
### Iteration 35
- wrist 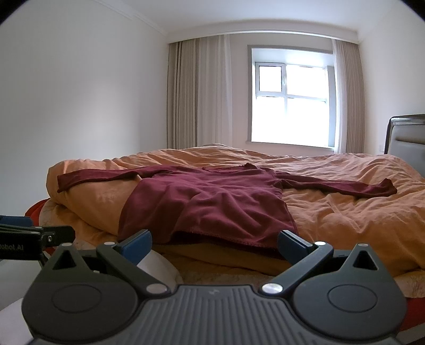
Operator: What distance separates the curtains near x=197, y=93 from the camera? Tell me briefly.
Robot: Roughly 2.92 m from the viewpoint.

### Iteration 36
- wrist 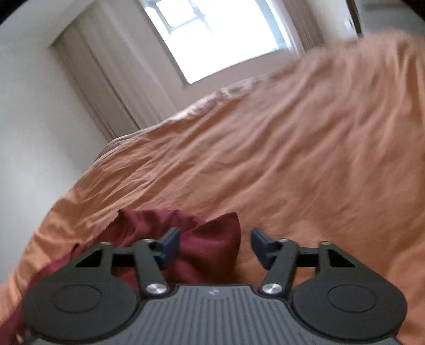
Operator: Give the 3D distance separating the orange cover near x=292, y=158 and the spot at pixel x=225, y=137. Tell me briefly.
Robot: Around 0.16 m.
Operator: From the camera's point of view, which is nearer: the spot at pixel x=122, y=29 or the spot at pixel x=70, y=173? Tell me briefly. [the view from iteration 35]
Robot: The closer one is the spot at pixel x=70, y=173.

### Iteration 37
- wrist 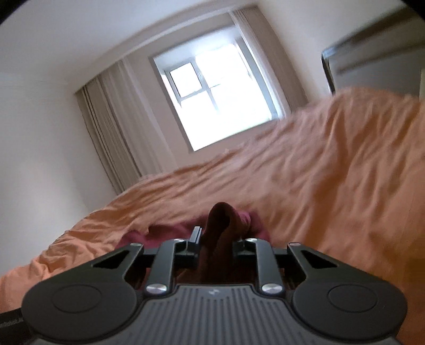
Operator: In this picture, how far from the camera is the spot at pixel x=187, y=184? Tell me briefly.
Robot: About 0.64 m from the camera.
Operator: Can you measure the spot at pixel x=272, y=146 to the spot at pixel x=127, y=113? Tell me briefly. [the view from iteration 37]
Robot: That's roughly 2.62 m.
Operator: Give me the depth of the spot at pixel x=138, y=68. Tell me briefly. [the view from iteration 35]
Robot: I'd estimate 2.19 m.
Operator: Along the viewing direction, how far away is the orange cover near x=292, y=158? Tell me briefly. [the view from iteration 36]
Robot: I'd say 0.24 m.
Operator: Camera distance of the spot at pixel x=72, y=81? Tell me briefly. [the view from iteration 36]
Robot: I'd estimate 1.94 m.
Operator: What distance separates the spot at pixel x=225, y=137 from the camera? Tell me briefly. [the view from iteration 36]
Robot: About 0.37 m.
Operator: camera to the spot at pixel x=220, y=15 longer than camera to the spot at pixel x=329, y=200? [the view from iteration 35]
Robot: yep
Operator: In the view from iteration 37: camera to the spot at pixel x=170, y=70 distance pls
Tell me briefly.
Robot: The depth is 3.09 m.
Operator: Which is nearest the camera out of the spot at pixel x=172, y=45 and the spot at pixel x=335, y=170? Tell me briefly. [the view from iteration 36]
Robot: The spot at pixel x=335, y=170 sits closer.
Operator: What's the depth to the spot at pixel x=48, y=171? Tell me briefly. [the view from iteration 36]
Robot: It's roughly 1.48 m from the lens.
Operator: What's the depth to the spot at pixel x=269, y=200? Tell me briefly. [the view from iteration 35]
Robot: The camera is 0.39 m from the spot at pixel x=269, y=200.
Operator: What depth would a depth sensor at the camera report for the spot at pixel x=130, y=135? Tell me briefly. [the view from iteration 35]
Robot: About 2.30 m from the camera.
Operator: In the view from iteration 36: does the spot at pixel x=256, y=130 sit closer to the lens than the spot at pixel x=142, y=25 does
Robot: yep
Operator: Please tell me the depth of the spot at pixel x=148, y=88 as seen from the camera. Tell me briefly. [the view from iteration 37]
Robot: It's about 2.57 m away.
